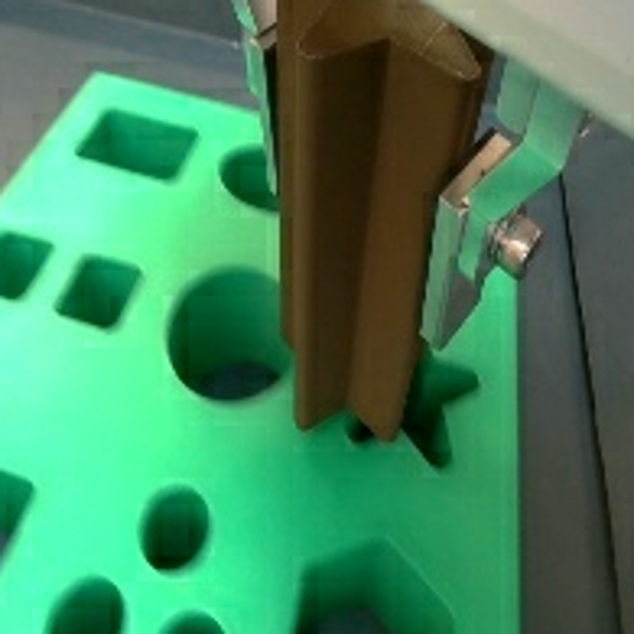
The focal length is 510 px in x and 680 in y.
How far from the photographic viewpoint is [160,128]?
26.8 centimetres

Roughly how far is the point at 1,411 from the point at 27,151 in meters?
0.20

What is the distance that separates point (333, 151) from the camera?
11.7cm

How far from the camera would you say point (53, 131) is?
0.26m

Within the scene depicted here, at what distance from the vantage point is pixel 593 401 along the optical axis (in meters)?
0.25

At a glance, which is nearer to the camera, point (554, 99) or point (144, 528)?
point (554, 99)

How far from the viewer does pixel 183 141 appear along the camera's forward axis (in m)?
0.27

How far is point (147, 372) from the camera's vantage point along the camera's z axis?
0.614ft

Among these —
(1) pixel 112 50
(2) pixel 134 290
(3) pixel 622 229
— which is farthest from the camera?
(1) pixel 112 50

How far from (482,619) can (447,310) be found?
0.07 m

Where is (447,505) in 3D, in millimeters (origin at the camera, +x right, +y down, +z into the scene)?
(44, 48, 168)

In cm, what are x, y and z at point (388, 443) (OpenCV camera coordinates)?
(2.5, 3.4, 17.8)

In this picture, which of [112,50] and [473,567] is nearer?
[473,567]

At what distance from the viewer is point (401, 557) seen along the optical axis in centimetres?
15.9

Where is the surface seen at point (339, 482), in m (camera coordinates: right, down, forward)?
(0.008, 0.042, 0.170)

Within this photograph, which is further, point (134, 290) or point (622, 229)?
point (622, 229)

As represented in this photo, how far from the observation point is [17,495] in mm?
173

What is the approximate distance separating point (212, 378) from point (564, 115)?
0.18 metres

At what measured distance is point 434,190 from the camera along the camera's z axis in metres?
0.12

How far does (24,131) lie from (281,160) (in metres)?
0.27

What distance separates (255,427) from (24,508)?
0.08 metres

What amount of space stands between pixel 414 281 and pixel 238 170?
155 mm

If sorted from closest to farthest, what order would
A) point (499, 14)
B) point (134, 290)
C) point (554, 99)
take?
point (499, 14) → point (554, 99) → point (134, 290)
